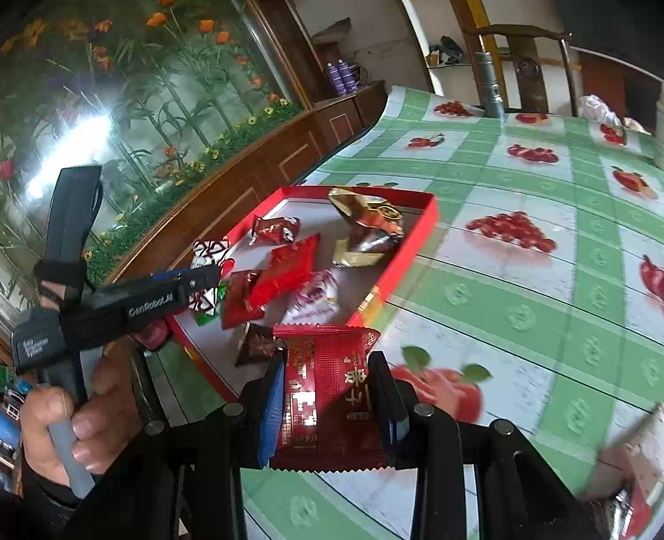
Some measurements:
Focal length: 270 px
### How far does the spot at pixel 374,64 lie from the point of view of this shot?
1359 mm from the camera.

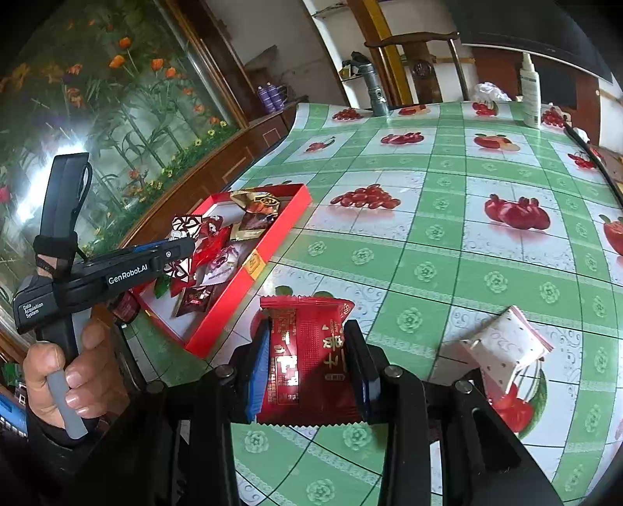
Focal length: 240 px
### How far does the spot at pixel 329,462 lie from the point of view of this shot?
125 mm from the camera.

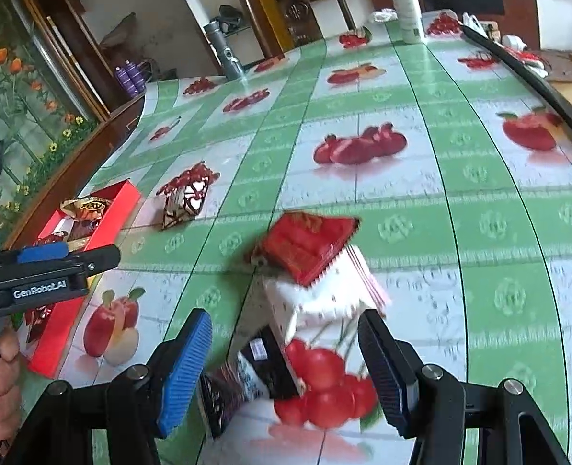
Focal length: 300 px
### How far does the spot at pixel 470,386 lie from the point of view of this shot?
66 mm from the camera.

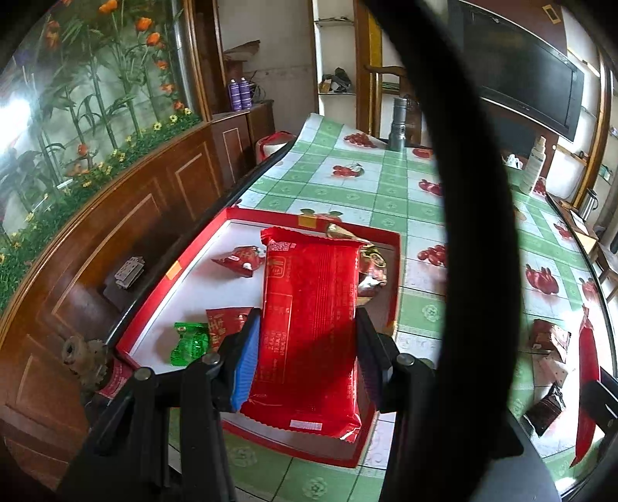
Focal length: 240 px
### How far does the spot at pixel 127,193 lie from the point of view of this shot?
732 mm from the camera.

